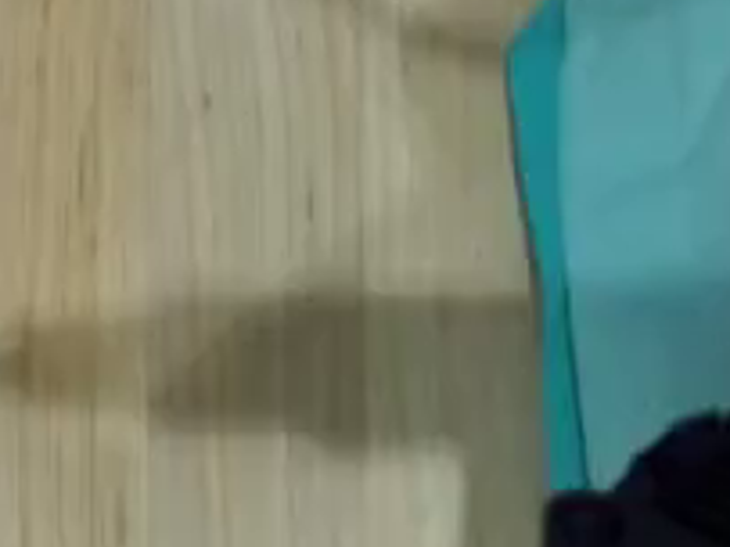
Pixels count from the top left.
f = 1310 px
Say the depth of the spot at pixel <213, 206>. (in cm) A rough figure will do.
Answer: Its depth is about 29 centimetres.
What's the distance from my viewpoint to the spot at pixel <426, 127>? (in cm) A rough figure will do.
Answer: Somewhere near 29 centimetres.
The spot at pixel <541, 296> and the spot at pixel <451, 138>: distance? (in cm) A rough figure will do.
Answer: My estimate is 4 centimetres.
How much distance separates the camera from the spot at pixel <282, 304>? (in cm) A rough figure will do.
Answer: The depth is 28 centimetres.
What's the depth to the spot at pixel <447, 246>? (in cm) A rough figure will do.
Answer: It's 28 centimetres away.
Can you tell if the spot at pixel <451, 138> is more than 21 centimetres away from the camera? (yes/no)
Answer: Yes.
